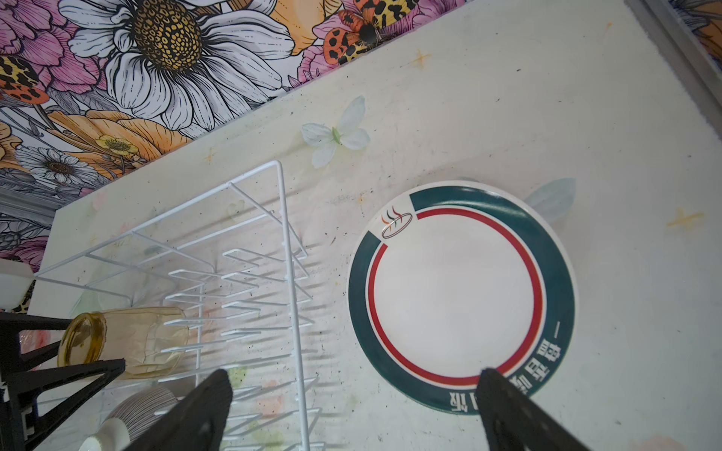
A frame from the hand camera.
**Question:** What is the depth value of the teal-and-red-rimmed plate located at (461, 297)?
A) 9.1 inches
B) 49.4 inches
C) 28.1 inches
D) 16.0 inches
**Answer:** A

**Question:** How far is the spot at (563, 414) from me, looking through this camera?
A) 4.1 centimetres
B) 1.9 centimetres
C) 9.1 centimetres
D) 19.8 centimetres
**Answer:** D

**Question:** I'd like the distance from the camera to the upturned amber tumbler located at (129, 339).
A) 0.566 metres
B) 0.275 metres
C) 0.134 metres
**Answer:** B

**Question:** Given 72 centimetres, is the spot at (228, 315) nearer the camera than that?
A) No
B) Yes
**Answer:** B

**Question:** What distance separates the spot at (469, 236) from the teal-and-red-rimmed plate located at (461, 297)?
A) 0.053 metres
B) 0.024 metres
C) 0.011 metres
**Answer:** A

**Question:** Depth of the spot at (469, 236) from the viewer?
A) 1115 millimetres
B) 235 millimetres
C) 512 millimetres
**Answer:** B

